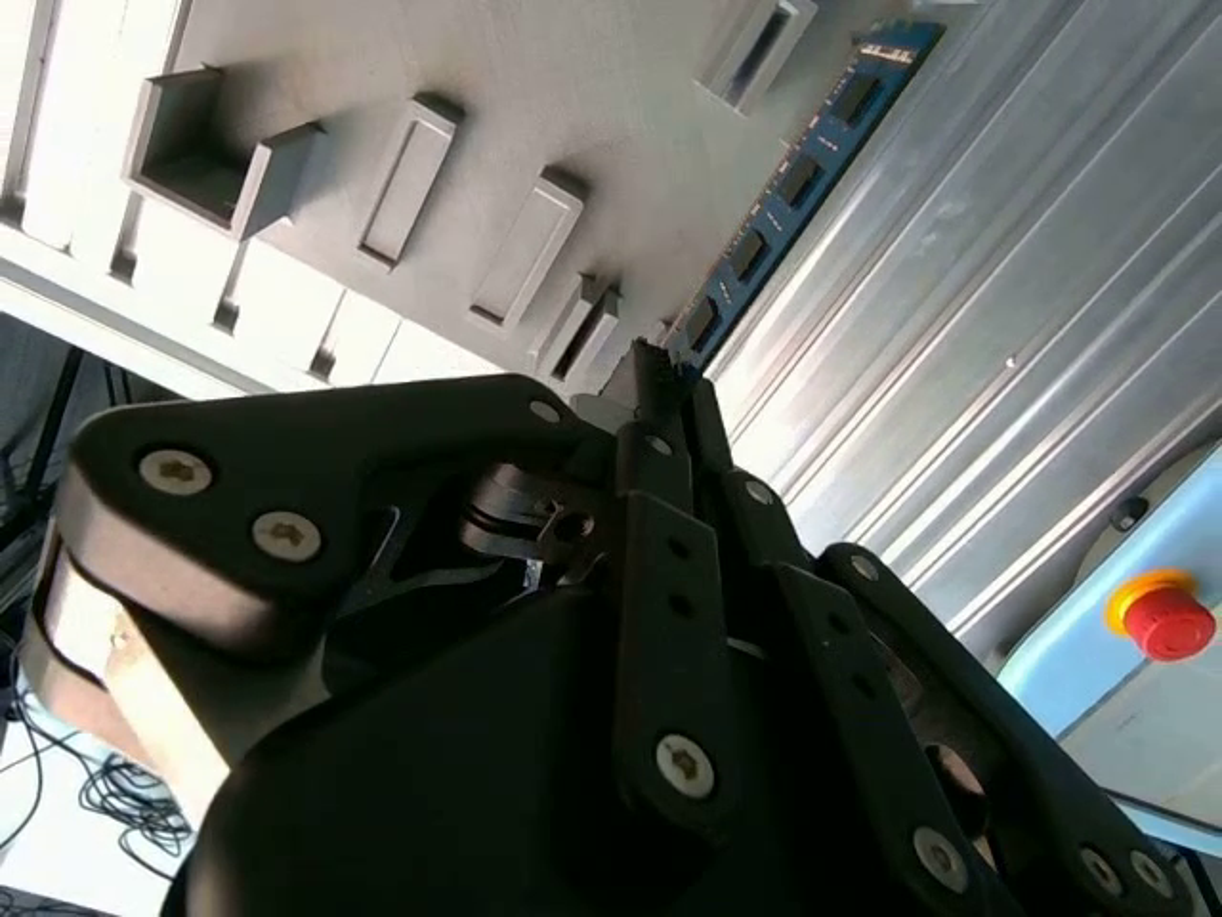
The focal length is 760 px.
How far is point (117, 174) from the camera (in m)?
0.27
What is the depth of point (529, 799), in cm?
6.3
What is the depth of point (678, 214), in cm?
26.5
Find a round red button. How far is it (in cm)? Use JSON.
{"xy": [1169, 621], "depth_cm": 29.3}
